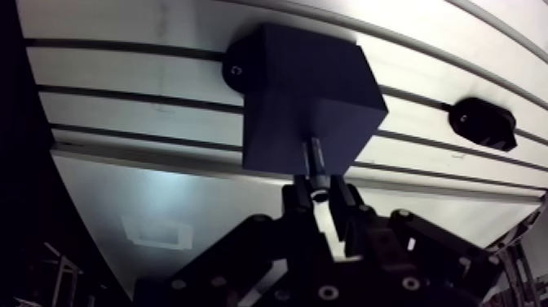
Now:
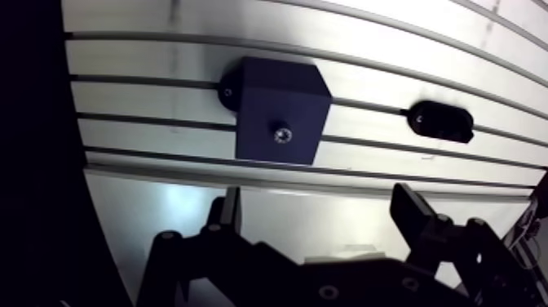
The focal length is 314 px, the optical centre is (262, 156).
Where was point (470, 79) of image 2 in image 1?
[524, 80]
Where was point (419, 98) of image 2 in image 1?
[467, 94]
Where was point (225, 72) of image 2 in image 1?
[234, 39]
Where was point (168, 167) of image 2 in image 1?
[153, 150]
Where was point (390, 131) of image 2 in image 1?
[425, 126]
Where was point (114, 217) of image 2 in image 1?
[91, 200]
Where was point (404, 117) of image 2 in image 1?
[446, 113]
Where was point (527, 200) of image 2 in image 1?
[538, 202]
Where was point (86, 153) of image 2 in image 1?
[53, 130]
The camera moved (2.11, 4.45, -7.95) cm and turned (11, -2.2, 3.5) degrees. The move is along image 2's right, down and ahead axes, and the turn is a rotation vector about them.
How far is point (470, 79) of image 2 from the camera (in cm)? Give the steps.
Same point in image 1: (524, 80)
Lens distortion: too large to triangulate
Depth ≈ 31.5 cm
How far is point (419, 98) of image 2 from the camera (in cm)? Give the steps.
Same point in image 1: (467, 94)
Lens distortion: too large to triangulate
Depth ≈ 33.2 cm
